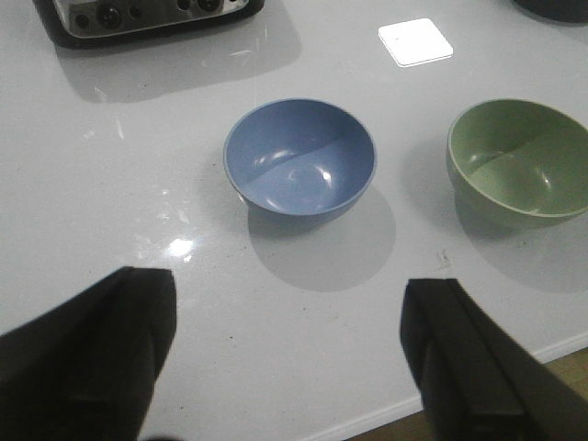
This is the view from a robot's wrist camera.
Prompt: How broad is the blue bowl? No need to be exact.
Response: 13 centimetres

